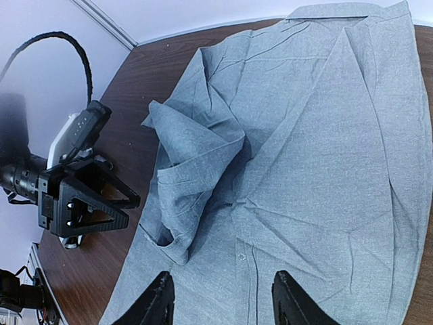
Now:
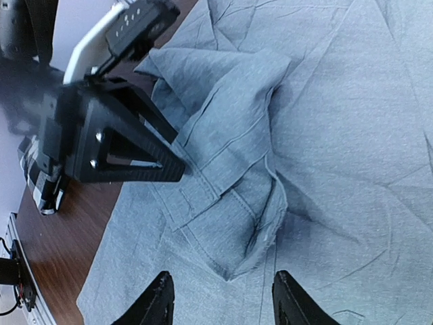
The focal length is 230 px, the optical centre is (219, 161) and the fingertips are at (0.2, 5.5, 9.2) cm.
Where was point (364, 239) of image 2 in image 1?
[328, 276]
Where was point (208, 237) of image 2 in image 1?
[207, 271]
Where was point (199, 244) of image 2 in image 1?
[200, 277]
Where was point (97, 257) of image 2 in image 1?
[117, 287]
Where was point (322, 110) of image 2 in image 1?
[298, 167]
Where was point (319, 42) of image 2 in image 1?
[299, 99]
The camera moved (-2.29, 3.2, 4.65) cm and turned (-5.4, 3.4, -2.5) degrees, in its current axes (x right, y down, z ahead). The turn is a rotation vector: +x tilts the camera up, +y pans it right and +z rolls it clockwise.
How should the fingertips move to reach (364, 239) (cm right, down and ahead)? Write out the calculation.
Match in image 1: (328, 276)
Lens distortion: too large to triangulate
Estimated depth ≈ 13.6 cm
Right of the camera ≈ 10.4 cm
Down from the camera ≈ 5.6 cm
Offset = (right, down, depth) - fingertips = (10.4, 5.6, 13.6) - (0.2, 5.5, 9.2) = (10.2, 0.1, 4.4) cm
Between the fingers? no
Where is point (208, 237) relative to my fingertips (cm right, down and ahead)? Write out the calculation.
Match in image 1: (207, 271)
Lens distortion: too large to triangulate
Estimated depth ≈ 17.6 cm
Right of the camera ≈ -0.9 cm
Down from the camera ≈ 6.1 cm
Offset = (right, down, depth) - fingertips = (-0.9, 6.1, 17.6) - (0.2, 5.5, 9.2) = (-1.1, 0.6, 8.4) cm
Between the fingers? no
